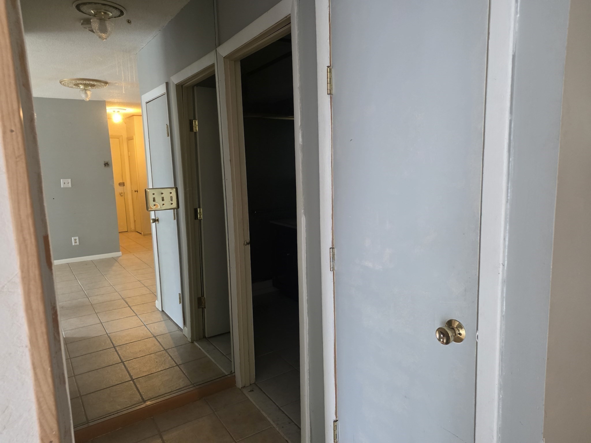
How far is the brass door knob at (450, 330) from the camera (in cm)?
112.1
